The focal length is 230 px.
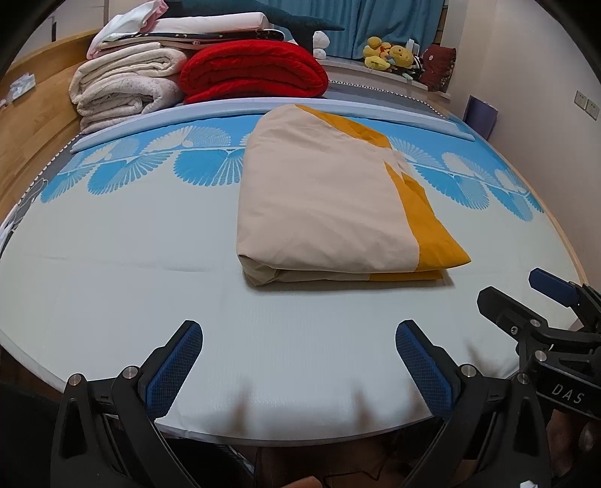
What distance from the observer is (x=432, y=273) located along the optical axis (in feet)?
0.958

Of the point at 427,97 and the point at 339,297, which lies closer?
the point at 339,297

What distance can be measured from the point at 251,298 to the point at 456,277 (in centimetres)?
31.1

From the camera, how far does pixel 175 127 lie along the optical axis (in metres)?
0.576

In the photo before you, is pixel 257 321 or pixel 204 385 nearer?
pixel 204 385

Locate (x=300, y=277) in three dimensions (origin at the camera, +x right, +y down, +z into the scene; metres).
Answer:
(0.001, 0.027, 0.276)

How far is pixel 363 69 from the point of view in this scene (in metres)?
0.995

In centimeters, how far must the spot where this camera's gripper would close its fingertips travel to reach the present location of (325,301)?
14.6

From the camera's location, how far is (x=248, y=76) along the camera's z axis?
64.4 centimetres

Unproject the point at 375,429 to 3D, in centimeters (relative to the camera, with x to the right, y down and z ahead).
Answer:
(7.9, 18.1, 18.1)

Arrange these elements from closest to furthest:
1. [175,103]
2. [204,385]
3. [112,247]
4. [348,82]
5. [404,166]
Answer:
[204,385] → [112,247] → [404,166] → [175,103] → [348,82]

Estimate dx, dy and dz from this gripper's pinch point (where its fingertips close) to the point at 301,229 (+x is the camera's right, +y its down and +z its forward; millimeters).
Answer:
(3, -61, 112)

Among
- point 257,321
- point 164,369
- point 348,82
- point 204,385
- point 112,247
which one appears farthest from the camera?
point 348,82

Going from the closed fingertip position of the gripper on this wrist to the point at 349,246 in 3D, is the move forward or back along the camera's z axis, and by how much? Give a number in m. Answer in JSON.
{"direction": "forward", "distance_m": 0.113}

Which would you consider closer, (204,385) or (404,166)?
(204,385)

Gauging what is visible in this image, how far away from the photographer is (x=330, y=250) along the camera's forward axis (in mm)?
240

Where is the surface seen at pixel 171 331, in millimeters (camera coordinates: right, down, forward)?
(-148, 88, 230)

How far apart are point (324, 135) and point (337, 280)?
262 millimetres

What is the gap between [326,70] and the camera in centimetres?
100.9

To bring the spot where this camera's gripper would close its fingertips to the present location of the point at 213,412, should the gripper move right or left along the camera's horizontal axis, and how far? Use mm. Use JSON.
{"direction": "left", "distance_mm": 86}

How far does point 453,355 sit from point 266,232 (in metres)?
0.280

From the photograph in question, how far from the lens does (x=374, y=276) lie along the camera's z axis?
279 mm

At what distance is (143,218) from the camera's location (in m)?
0.333

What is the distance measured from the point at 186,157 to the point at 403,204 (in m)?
0.466

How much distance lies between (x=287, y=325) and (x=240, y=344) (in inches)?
2.20

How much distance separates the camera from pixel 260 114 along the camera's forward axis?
65.0 cm

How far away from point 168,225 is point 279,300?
0.220 m
